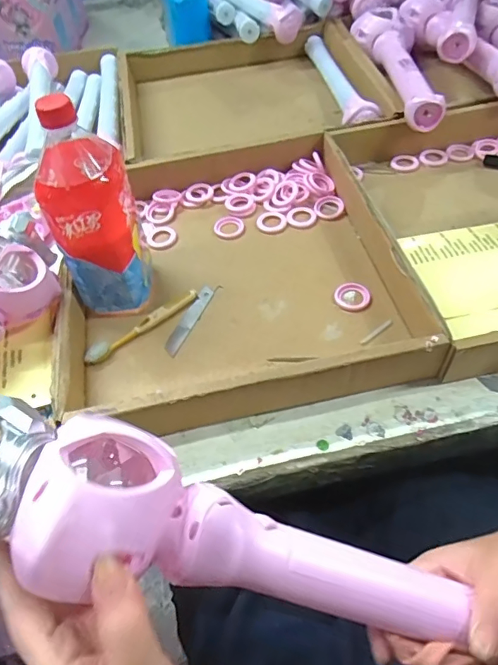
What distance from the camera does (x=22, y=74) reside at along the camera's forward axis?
82.7cm

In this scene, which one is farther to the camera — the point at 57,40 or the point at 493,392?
the point at 57,40

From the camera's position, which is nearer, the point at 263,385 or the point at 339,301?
the point at 263,385

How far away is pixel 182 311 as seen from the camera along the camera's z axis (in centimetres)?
54.1

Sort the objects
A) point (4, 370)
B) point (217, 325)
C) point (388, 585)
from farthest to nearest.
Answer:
point (217, 325), point (4, 370), point (388, 585)

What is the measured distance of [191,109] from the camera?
33.21 inches

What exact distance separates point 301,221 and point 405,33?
0.428 meters

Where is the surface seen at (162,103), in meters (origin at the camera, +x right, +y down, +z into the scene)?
(-0.149, -0.391, 0.853)

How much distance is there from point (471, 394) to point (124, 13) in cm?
108.1

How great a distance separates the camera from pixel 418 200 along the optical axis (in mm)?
643

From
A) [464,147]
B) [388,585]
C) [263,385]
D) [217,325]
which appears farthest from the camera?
[464,147]

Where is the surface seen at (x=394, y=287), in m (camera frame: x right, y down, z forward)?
(0.153, -0.047, 0.522)

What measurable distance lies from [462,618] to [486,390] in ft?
0.778

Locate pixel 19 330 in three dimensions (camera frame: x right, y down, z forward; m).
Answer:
(-0.232, -0.001, 0.498)

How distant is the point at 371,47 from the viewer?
0.802 metres

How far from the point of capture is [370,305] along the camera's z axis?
0.532 metres

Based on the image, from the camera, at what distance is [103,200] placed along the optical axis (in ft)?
1.445

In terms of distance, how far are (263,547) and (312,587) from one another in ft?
0.118

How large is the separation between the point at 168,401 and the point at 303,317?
0.605 ft

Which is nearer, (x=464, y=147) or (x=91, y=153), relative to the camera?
(x=91, y=153)

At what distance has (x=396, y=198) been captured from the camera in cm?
64.1

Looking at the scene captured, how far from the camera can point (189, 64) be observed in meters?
0.863

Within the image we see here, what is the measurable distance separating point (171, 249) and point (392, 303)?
0.876 feet
